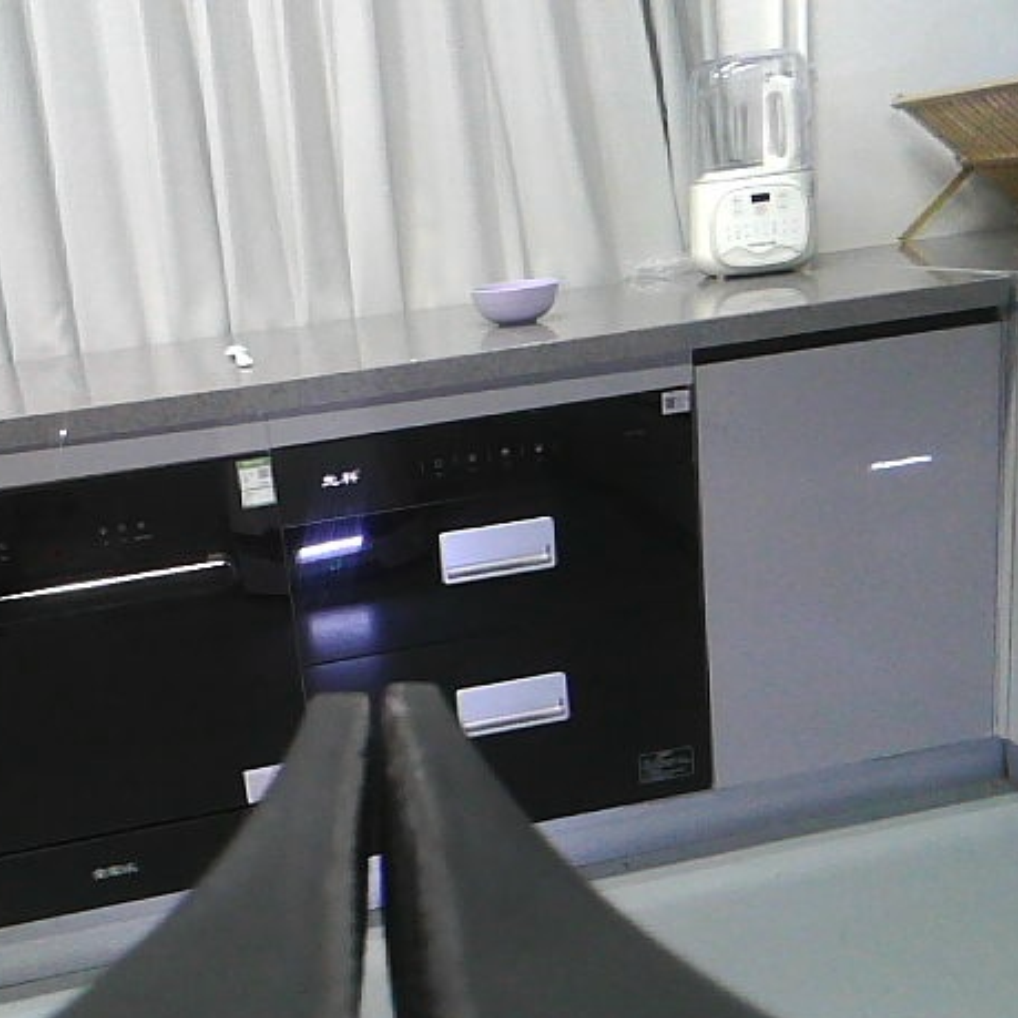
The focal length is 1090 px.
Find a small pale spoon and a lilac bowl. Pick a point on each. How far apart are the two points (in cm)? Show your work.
Small pale spoon: pixel (236, 355), depth ≈ 164.2 cm
Lilac bowl: pixel (515, 298), depth ≈ 160.4 cm
Gap in the image plane ≈ 42.2 cm
Depth gap = 164.2 - 160.4 = 3.8 cm
Distance = sqrt(gap in the image plane^2 + depth gap^2) = sqrt(42.2^2 + 3.8^2) = 42.4 cm
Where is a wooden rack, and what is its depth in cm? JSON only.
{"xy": [1014, 143], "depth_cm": 190.9}
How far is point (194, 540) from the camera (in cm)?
144.7
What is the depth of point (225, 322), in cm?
202.0
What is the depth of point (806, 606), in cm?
161.6
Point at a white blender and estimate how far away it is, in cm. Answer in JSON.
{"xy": [746, 167], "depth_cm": 187.4}
